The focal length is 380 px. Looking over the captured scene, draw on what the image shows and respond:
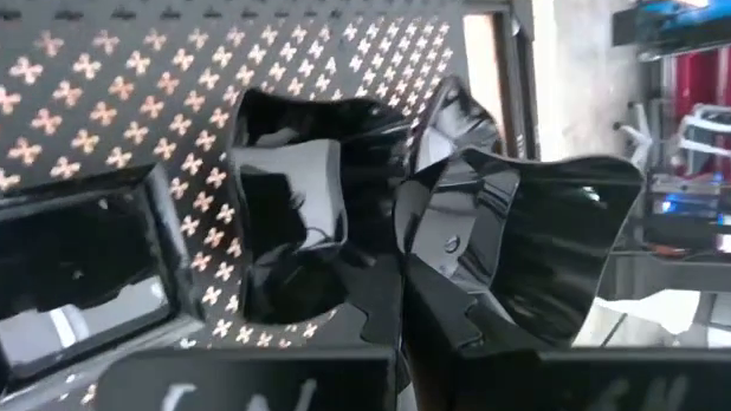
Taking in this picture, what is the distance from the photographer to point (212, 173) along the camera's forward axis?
160 millimetres

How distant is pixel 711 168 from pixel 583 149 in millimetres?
1210

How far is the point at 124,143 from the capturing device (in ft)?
0.455

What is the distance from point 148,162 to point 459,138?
0.524 ft

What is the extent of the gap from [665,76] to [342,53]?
4325mm

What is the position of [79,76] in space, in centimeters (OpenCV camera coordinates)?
(-9.7, -4.4, 12.8)

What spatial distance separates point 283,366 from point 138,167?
0.404 ft

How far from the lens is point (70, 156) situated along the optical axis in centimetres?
12.9

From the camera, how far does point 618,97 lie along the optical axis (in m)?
3.179

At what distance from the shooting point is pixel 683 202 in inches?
134.17

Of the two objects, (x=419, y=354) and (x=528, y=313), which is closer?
(x=419, y=354)

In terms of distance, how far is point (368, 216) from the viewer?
19.2cm

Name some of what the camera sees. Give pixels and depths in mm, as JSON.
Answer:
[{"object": "wavy-edged plate", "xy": [298, 216], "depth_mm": 183}, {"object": "square plate", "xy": [81, 263], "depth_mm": 123}]

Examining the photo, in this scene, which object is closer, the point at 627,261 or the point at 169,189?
the point at 169,189

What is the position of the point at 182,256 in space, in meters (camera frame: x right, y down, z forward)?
(-0.066, 0.019, 0.138)

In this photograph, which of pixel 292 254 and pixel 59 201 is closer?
pixel 59 201

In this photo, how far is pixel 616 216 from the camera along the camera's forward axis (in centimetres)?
12.6

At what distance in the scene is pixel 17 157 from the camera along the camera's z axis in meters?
0.120
